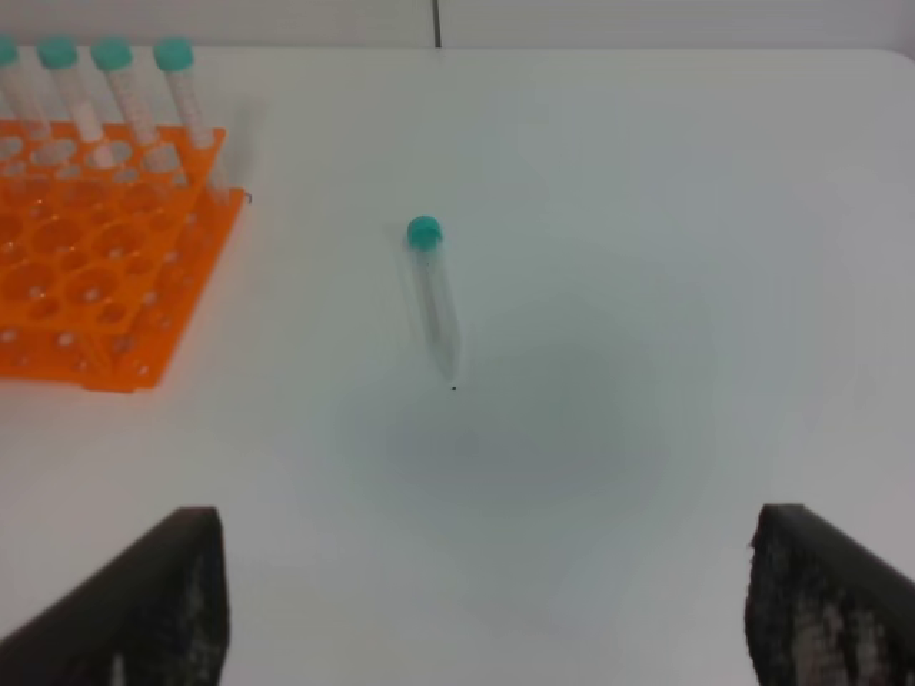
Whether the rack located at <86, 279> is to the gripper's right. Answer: no
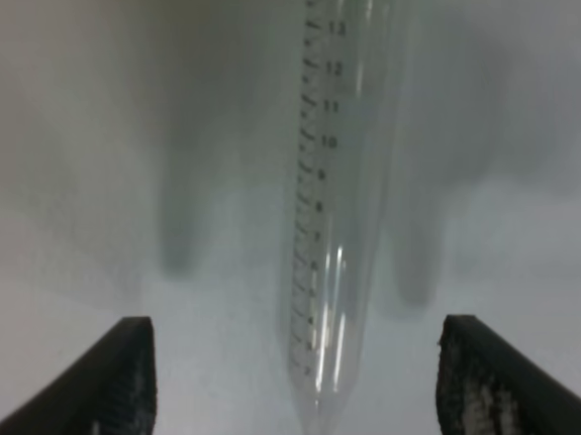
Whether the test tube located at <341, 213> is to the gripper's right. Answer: yes
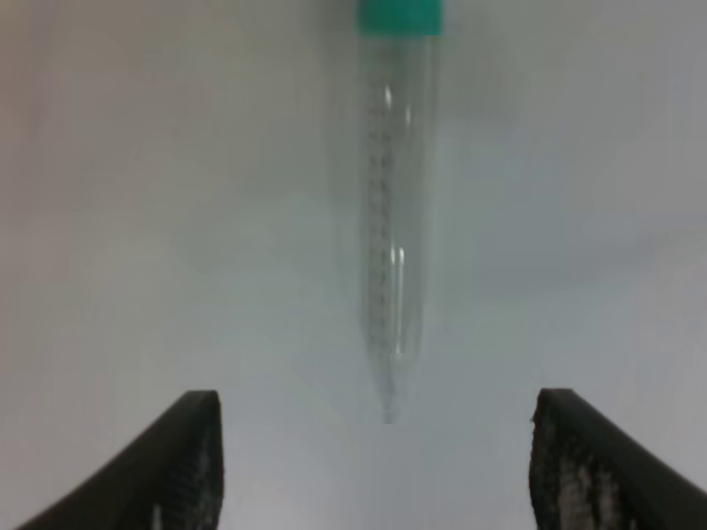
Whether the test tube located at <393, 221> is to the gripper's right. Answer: yes
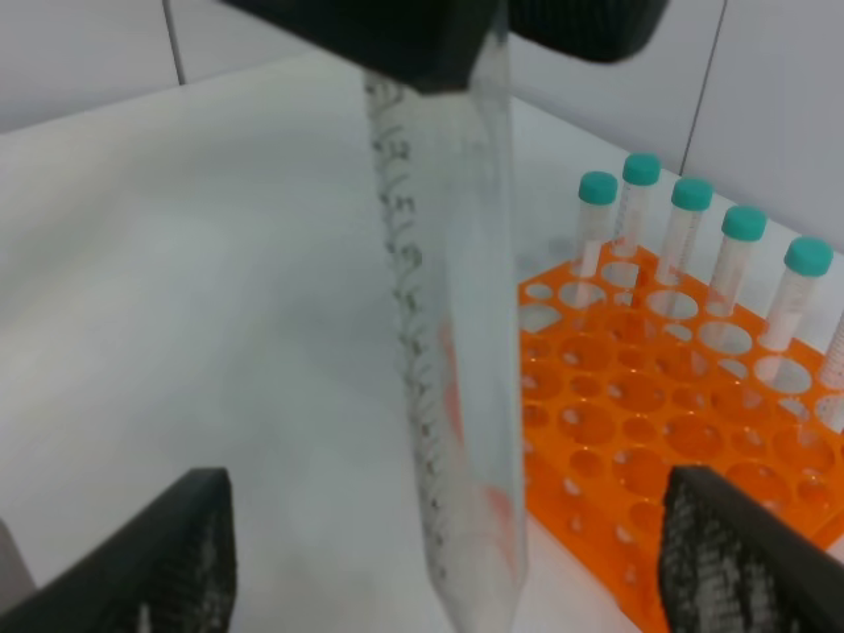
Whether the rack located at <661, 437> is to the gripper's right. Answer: yes
